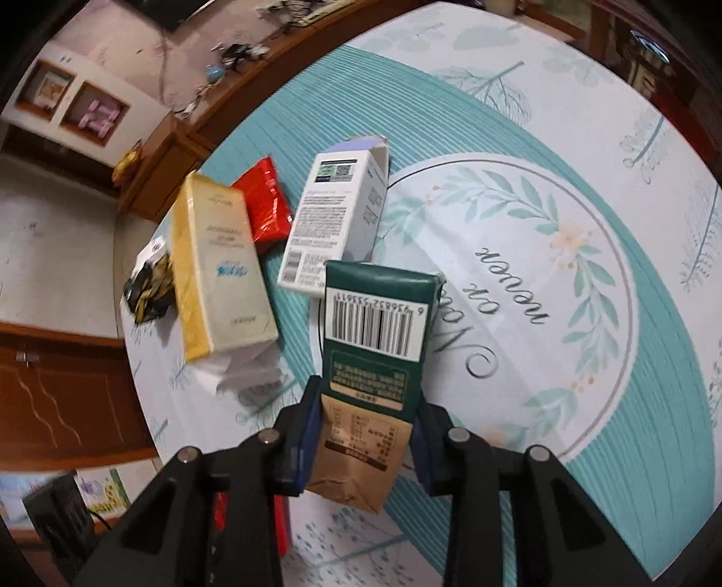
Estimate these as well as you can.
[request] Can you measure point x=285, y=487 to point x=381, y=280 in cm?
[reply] 6.8 centimeters
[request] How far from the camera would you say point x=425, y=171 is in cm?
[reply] 15.5 centimeters
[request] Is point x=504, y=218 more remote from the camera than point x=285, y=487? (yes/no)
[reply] Yes
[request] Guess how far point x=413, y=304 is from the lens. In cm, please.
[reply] 8.1 centimeters
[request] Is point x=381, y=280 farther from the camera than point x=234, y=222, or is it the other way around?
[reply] Point x=234, y=222
